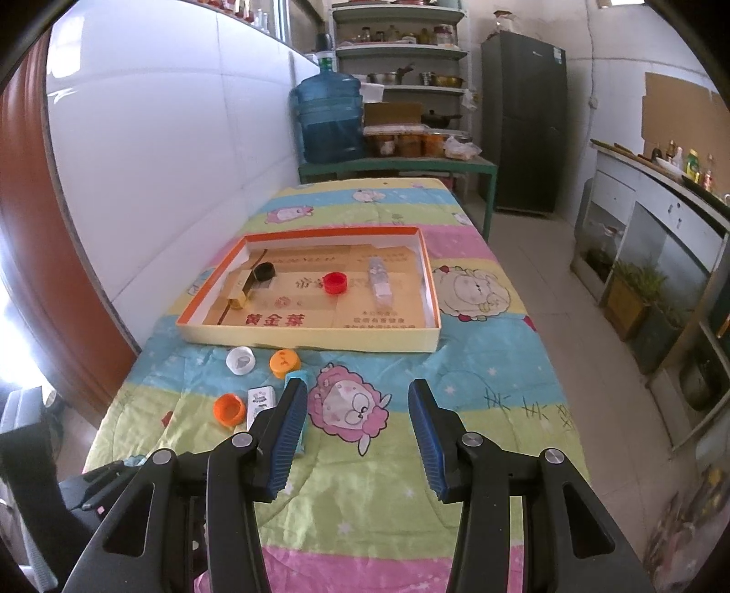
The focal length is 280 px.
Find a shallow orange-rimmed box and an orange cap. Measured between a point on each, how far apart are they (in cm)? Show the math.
Shallow orange-rimmed box: at (383, 338), depth ≈ 26.3 cm
Orange cap: at (285, 361), depth ≈ 26.3 cm
Gap in the image plane ≈ 9.7 cm
Depth gap = 26.3 − 26.3 = 0.0 cm
Total distance = √(gap in the image plane² + depth gap²) = √(9.7² + 0.0²) = 9.7 cm
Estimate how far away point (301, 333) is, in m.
0.27
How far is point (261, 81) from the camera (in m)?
0.59
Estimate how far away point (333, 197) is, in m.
0.67
